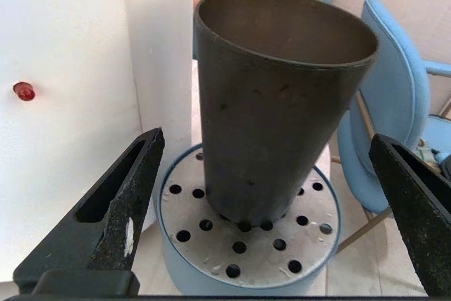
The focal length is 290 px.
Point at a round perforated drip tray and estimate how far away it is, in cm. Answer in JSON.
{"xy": [265, 255], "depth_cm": 16.0}
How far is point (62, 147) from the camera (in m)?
0.122
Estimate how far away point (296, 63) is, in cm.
9.0
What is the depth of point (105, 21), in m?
0.106
